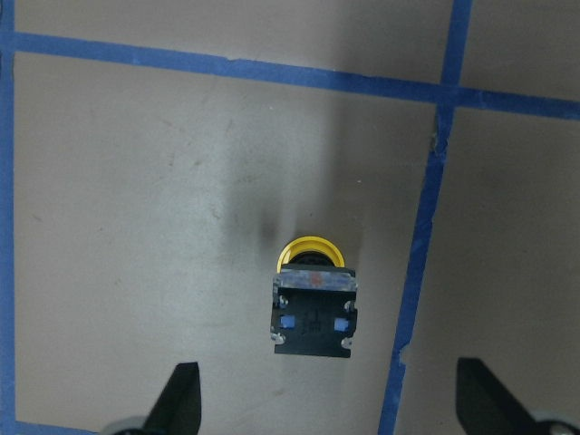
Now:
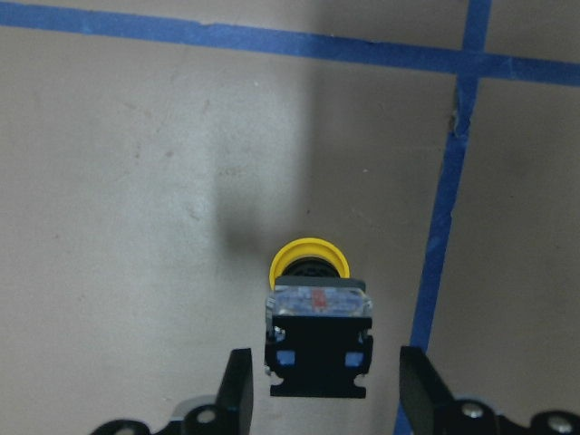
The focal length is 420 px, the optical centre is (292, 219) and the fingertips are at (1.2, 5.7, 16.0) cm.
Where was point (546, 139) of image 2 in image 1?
[512, 158]
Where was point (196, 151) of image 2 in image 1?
[219, 162]
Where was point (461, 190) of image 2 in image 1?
[440, 200]
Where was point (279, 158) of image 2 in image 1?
[288, 168]
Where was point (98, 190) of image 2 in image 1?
[137, 192]
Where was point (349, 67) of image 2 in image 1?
[347, 96]
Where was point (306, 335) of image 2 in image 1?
[304, 304]
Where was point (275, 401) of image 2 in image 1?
[278, 378]
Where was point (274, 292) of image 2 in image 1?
[280, 273]
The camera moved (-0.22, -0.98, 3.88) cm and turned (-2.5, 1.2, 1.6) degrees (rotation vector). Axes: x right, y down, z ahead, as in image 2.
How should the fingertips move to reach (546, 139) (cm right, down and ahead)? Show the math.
Same point in image 1: (512, 158)
Lens distortion: small
Without the rotation = (512, 158) rotated by (2.5, -1.2, -1.6) degrees = (500, 134)
Disparity in x = 500 - 546 = -46 px
Pixels from centre = 500 - 292 = 208 px
Depth = (focal length * move right - pixels from centre * move ahead) / disparity = (420 * (-0.22) - 208 * 3.88) / (-46) = (-92.4 - 807.04) / (-46) = -899.44 / (-46) = 19.6 cm
Right of the camera = (x - centre x) * depth / focal length = (546 - 292) * 19.6 / 420 = 11.9 cm
Down from the camera = (y - centre y) * depth / focal length = (139 - 219) * 19.6 / 420 = -3.7 cm
From the fingertips = (right, down, depth) - fingertips = (11.9, -3.7, 19.6) - (1.2, 5.7, 16.0) = (10.7, -9.4, 3.6) cm
Is that point where the fingertips would close? no
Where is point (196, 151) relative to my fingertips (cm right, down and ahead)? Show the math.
Same point in image 1: (219, 162)
Lens distortion: small
Without the rotation = (219, 162) rotated by (2.5, -1.2, -1.6) degrees = (208, 145)
Disparity in x = 208 - 196 = 12 px
Pixels from centre = 208 - 292 = -84 px
Depth = (focal length * move right - pixels from centre * move ahead) / disparity = (420 * (-0.22) - (-84) * 3.88) / 12 = (-92.4 - (-325.92)) / 12 = 233.52 / 12 = 19.5 cm
Right of the camera = (x - centre x) * depth / focal length = (196 - 292) * 19.5 / 420 = -4.5 cm
Down from the camera = (y - centre y) * depth / focal length = (151 - 219) * 19.5 / 420 = -3.2 cm
From the fingertips = (right, down, depth) - fingertips = (-4.5, -3.2, 19.5) - (1.2, 5.7, 16.0) = (-5.7, -8.9, 3.5) cm
Is that point where the fingertips would close? no
